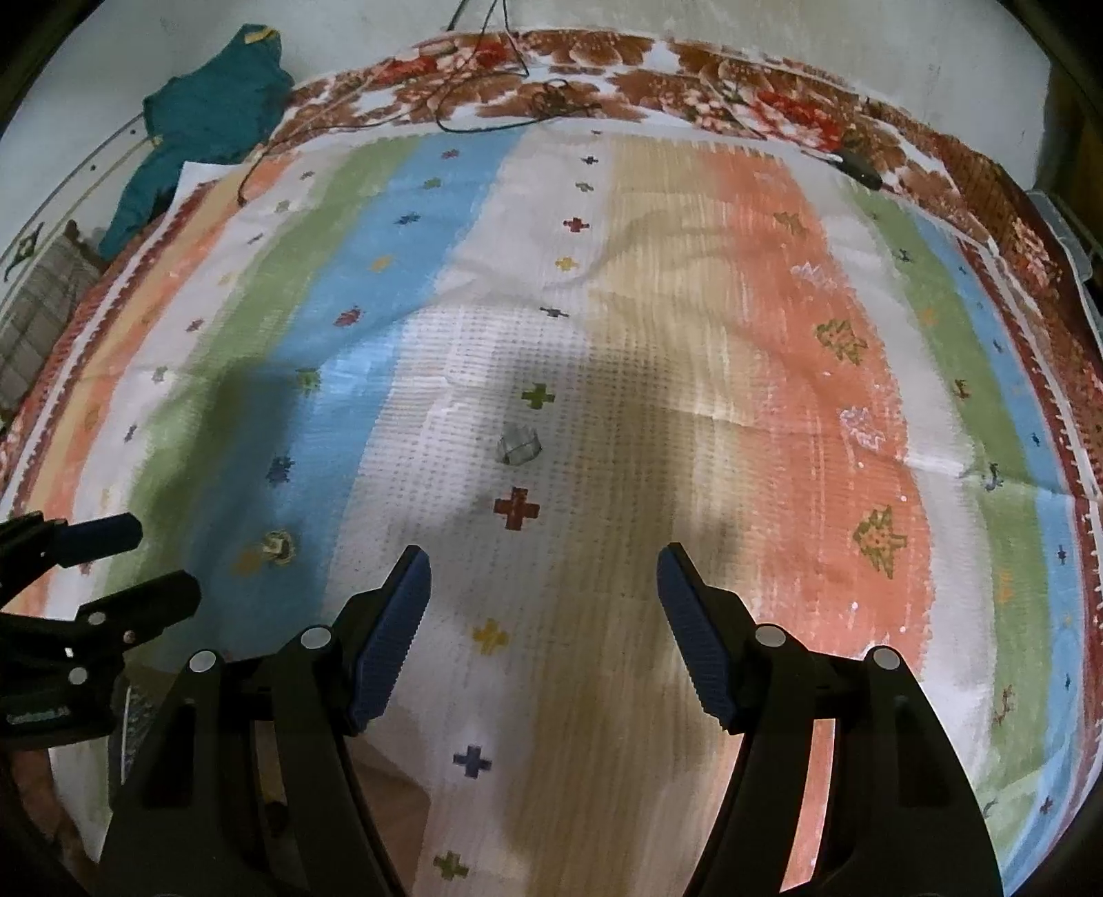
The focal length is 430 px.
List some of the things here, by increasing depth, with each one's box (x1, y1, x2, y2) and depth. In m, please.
- small round metallic object: [300, 627, 332, 650], 0.071 m
- small round metallic object: [755, 624, 787, 648], 0.073 m
- black plastic object: [830, 147, 883, 191], 0.359 m

